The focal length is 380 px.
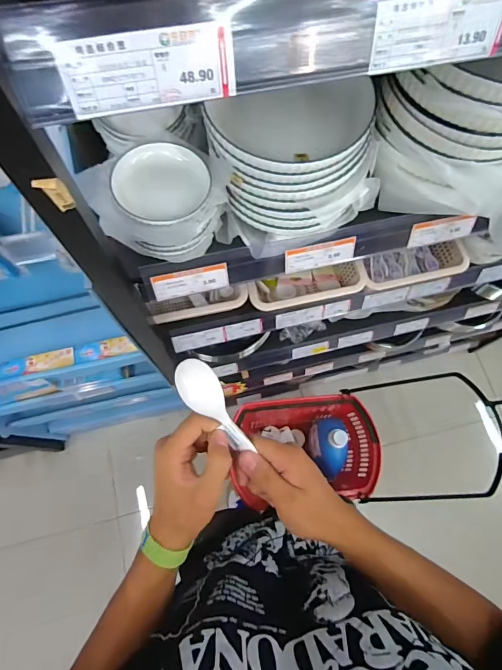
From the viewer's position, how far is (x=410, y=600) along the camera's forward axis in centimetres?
36.8

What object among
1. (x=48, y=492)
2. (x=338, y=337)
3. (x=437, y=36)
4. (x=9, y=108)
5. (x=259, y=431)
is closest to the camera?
(x=9, y=108)

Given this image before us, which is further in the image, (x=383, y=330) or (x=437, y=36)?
(x=383, y=330)

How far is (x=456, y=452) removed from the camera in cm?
164.9

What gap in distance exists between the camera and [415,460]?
1795 mm

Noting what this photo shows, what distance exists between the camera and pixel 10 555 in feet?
5.50

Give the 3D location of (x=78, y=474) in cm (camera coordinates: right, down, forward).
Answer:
(-75.7, 60.9, 167.8)

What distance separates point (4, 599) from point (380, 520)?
1.78 metres

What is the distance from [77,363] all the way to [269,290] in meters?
0.44

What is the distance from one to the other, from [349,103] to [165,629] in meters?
0.55

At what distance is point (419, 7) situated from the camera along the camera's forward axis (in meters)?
0.24

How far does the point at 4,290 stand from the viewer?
848mm

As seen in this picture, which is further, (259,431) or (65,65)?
(259,431)

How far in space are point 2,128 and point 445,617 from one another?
0.53 metres

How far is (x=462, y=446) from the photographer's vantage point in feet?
5.33

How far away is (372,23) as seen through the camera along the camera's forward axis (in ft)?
0.77

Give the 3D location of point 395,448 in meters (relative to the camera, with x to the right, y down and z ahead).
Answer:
(0.706, 0.551, 1.864)

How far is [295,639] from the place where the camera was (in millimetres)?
313

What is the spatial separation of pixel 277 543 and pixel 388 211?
1.445 ft

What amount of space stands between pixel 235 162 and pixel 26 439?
1.35m

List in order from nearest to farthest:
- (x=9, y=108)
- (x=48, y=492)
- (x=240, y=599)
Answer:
(x=9, y=108) < (x=240, y=599) < (x=48, y=492)

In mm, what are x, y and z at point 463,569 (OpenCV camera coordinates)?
(969, 1072, 1749)

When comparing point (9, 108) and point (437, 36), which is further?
point (437, 36)
